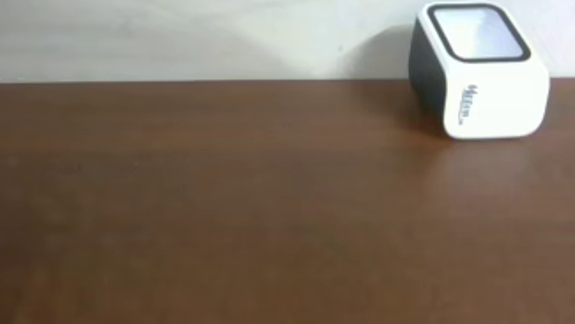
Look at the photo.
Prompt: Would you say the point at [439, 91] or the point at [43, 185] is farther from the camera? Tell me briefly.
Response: Farther: the point at [439, 91]

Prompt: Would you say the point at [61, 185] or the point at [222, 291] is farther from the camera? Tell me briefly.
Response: Farther: the point at [61, 185]

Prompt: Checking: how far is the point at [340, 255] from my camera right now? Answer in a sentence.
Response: That's 390 mm.

